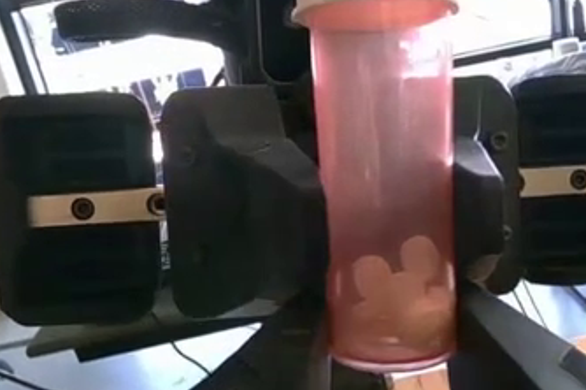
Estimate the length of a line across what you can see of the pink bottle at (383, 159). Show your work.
Real size ≈ 2.3 cm
Endpoints: (320, 159), (451, 159)
Size in pixels = 451 − 320 = 131 px
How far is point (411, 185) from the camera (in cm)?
9.6
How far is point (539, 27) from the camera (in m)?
3.49
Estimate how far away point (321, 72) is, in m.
0.10
